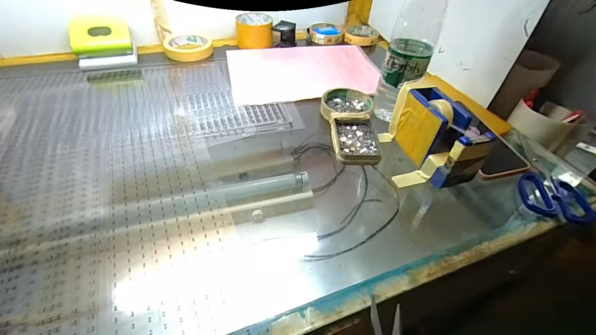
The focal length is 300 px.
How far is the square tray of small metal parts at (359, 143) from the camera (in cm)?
42.2
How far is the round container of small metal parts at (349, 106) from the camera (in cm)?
48.2
